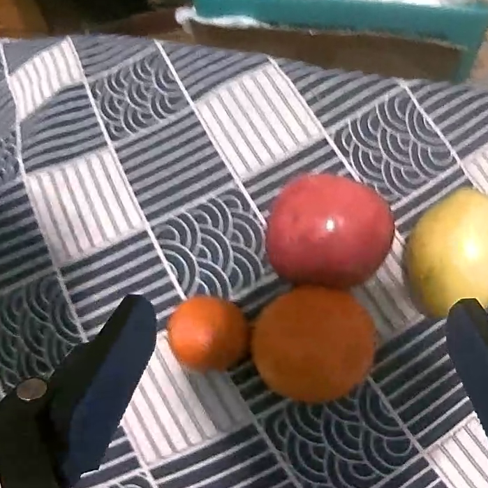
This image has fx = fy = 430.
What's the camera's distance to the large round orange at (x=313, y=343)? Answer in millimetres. ~204 mm
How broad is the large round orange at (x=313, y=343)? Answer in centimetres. ~6.6 cm
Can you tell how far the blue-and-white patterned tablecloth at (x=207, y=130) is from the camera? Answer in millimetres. ~320 mm
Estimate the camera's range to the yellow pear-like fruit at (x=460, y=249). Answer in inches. ~8.8 in
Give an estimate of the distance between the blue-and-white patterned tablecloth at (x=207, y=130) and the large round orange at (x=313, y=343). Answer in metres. ~0.185 m
